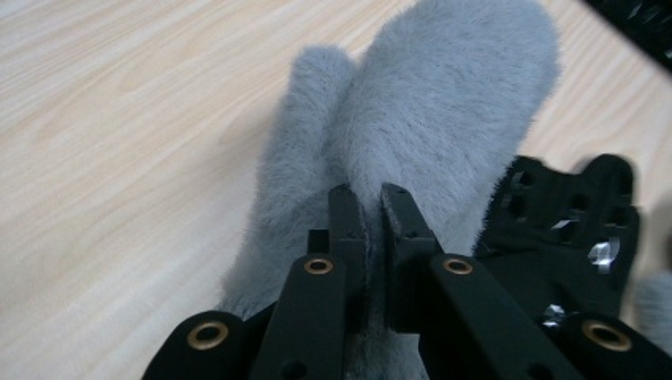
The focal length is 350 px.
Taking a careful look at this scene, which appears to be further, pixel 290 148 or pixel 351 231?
pixel 290 148

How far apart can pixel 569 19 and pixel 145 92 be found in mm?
316

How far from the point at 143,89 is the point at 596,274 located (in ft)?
0.90

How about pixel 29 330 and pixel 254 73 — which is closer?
pixel 29 330

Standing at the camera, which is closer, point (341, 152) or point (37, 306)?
point (341, 152)

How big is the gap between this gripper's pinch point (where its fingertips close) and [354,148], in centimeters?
2.6

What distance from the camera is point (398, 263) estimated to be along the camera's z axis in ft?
0.26

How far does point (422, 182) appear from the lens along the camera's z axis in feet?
0.41

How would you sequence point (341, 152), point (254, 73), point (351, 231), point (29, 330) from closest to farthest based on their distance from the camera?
1. point (351, 231)
2. point (341, 152)
3. point (29, 330)
4. point (254, 73)

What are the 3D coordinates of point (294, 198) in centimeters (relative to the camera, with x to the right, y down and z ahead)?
(-1.7, 0.3, 14.2)

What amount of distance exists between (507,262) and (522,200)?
0.04 m

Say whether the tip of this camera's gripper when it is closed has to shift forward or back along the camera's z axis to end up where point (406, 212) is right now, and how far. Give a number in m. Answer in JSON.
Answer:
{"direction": "back", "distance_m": 0.024}

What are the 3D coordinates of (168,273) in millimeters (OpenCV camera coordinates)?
(-83, 41, 169)

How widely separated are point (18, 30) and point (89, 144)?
99 mm

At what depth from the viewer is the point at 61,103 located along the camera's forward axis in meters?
0.20

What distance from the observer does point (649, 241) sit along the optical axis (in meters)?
0.20

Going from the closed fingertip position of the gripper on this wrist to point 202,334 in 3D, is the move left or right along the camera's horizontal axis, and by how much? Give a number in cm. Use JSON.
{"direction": "left", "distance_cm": 3.2}

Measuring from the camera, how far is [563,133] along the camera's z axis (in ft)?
0.74

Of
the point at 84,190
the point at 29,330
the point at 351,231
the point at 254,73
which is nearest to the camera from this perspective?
the point at 351,231

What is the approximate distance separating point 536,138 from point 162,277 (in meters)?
0.24

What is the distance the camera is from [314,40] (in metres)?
0.23

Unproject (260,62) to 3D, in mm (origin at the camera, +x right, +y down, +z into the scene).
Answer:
(-49, -83, 224)

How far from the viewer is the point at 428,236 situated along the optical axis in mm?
79

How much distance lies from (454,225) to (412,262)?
5.9cm

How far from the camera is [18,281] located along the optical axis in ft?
0.53

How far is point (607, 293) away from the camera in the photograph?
0.17m

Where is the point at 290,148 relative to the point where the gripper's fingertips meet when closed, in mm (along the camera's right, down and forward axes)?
(-30, -27, 42)
